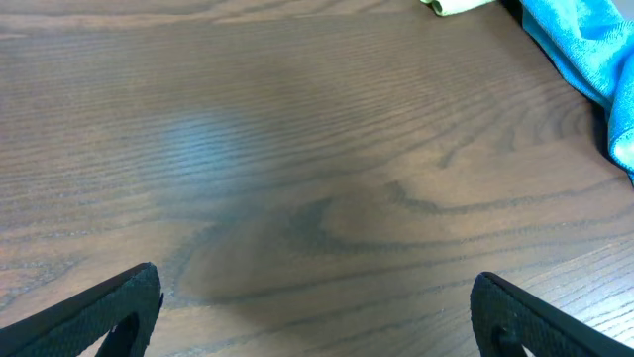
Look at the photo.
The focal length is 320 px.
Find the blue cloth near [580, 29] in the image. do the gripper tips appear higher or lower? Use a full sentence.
The gripper tips are lower in the image.

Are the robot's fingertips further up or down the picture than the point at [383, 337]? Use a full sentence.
The robot's fingertips are further up in the picture.

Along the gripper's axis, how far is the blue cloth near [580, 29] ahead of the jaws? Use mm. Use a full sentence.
To be level with the blue cloth, the gripper must still advance 293 millimetres.

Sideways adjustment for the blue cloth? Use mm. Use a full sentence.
The left/right displacement of the blue cloth relative to the tool tip is 273 millimetres right.

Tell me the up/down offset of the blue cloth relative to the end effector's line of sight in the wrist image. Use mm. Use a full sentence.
The gripper's vertical error to the blue cloth, expressed in its own frame, is 74 millimetres up.

